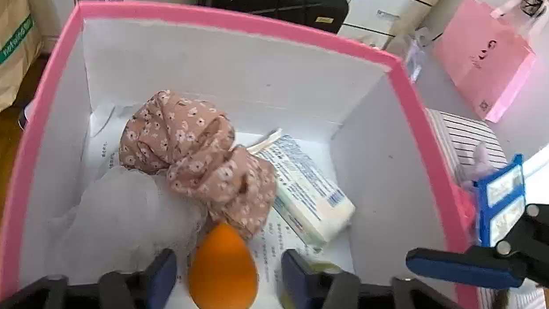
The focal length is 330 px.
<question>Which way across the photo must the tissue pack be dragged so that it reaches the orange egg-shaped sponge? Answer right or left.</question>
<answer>Left</answer>
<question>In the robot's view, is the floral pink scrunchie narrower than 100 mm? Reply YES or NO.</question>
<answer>YES</answer>
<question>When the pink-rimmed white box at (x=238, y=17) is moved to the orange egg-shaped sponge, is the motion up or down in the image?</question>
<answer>Down</answer>
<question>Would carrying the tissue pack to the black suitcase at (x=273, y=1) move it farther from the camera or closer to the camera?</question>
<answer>Farther</answer>
